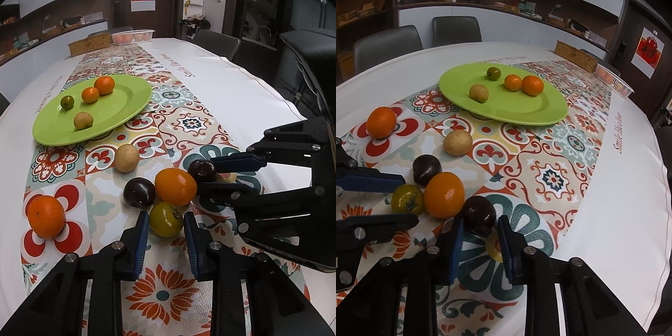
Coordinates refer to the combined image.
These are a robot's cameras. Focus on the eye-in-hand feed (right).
[request] depth from camera for the dark plum seen at (427,170)
[reply] about 0.130 metres
[request] Looking at the picture, what's the actual width of the tan fruit seen at (457,142)?
[reply] about 0.029 metres
[request] What's the distance from my viewpoint to the yellow-green tomato seen at (408,199)?
[reply] about 0.112 metres
[request] For this image, determine the depth of the tan fruit seen at (457,142).
[reply] about 0.147 metres
[request] Measure the width of the yellow fruit seen at (444,195) from the image.
[reply] about 0.031 metres
[request] Pick the nearer of the yellow fruit seen at (444,195) and the green plate seen at (531,112).
[reply] the yellow fruit
